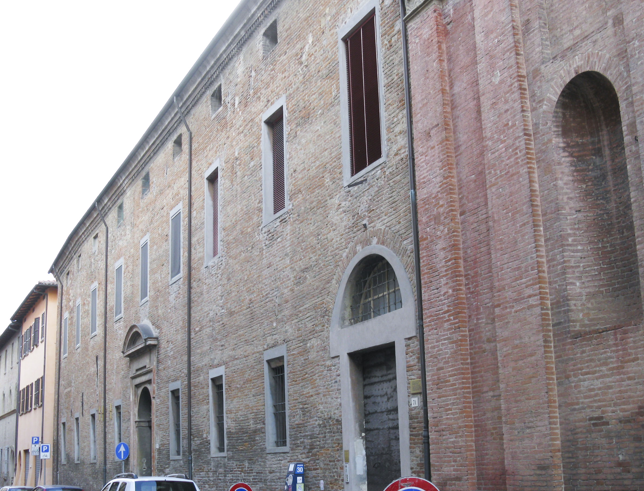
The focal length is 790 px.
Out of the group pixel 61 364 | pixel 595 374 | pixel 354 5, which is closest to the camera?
pixel 595 374

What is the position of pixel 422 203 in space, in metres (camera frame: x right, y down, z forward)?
(1.45, -0.61, 11.40)

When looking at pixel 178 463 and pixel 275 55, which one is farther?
pixel 178 463

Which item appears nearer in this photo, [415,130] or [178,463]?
[415,130]

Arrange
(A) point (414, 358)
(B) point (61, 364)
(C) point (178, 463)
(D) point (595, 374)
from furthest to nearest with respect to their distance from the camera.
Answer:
(B) point (61, 364)
(C) point (178, 463)
(A) point (414, 358)
(D) point (595, 374)

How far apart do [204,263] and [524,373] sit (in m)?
12.4

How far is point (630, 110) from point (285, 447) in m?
9.64

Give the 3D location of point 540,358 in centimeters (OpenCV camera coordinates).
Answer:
(254, 131, 915)

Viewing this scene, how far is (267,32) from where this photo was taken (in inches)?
707

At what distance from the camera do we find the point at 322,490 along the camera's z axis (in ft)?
45.4

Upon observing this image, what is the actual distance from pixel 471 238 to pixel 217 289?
10048 mm

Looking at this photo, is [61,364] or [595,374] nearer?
[595,374]

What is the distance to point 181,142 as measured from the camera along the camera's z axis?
77.2 ft

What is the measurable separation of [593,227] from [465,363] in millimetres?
2432

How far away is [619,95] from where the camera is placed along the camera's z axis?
8.75 meters

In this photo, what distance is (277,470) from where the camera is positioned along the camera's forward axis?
51.5ft

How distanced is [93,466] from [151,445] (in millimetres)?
7899

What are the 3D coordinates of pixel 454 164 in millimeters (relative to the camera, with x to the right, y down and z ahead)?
(1865, -1135, 11089)

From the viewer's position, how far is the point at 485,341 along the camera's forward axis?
1019 centimetres

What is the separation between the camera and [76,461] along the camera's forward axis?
34.0 meters

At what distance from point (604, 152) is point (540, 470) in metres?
3.91

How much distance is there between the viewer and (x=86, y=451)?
32217mm

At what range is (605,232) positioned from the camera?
9.41 metres
